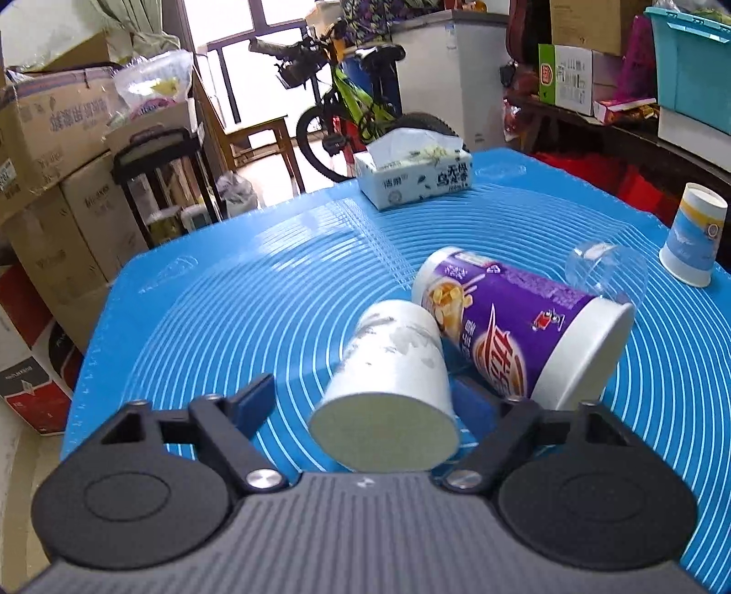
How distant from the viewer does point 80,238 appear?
0.506 metres

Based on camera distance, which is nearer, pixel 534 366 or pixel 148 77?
pixel 534 366

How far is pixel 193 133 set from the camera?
0.594 meters

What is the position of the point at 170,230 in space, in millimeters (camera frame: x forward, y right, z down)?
(695, -461, -162)

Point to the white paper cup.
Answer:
(388, 388)

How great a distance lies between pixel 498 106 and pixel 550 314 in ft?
4.652

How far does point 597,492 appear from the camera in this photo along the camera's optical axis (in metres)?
0.046

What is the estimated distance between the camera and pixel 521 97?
3.334 ft

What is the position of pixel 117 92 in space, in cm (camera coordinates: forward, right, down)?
(49.9, -55.8, -46.1)

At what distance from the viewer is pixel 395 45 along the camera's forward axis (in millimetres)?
712

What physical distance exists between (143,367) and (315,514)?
0.283 metres

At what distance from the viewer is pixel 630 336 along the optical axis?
20.0cm

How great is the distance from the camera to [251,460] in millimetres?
66

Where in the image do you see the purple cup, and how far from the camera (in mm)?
(516, 329), 151 mm

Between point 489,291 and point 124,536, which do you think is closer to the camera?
point 124,536

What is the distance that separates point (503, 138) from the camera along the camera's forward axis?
4.226 ft

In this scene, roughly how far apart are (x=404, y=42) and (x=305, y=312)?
1.719m

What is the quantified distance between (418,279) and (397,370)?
93 mm

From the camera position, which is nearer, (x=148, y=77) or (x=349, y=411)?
(x=349, y=411)
